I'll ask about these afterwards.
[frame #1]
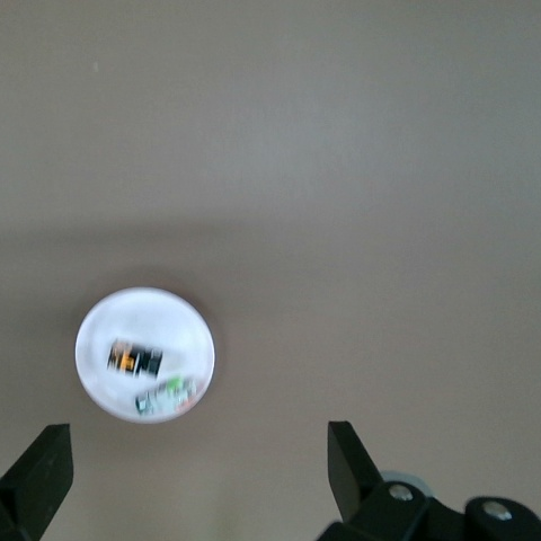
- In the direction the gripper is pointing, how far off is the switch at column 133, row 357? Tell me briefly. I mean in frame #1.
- 39.2 centimetres forward.
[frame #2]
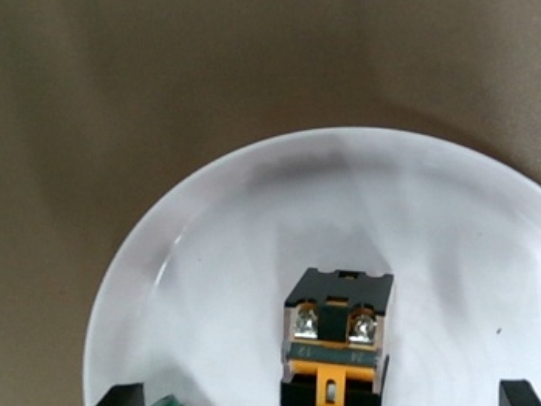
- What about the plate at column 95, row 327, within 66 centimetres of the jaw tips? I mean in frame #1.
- Yes.
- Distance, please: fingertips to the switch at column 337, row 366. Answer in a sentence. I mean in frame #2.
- I'd put it at 0.8 centimetres.
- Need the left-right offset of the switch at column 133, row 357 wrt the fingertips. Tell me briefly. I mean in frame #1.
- Approximately 10.7 centimetres to the left.
